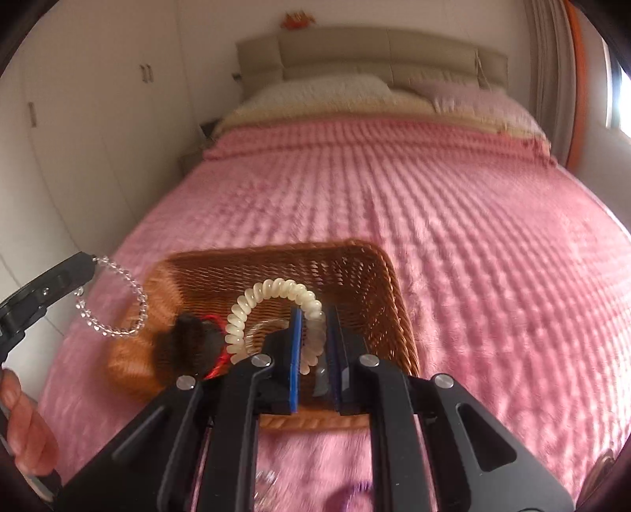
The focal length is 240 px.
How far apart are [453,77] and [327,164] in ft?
4.44

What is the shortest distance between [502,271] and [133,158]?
5.291 feet

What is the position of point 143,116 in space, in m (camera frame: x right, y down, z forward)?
(-1.039, -0.844, 1.016)

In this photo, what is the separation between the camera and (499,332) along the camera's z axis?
21.4 cm

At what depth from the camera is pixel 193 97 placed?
142.2 centimetres

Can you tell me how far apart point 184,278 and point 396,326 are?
0.26m

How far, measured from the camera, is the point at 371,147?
71.7cm

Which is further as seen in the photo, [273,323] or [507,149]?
[507,149]

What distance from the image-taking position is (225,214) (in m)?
0.47

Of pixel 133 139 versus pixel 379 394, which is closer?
pixel 379 394

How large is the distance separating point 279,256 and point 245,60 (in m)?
1.61

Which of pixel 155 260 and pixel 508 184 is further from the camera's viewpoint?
pixel 508 184

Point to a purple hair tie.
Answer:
(355, 496)

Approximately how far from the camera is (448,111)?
0.80m

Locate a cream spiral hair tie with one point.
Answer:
(268,311)

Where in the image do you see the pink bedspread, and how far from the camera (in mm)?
(473, 244), 329 mm

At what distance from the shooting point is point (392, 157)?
632mm

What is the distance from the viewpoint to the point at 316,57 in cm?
112.4

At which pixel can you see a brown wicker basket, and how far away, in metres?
[379, 292], 0.227 metres

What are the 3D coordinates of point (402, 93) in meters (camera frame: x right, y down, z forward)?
(0.423, -0.783, 0.926)

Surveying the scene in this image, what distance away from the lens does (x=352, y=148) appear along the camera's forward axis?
0.71 meters
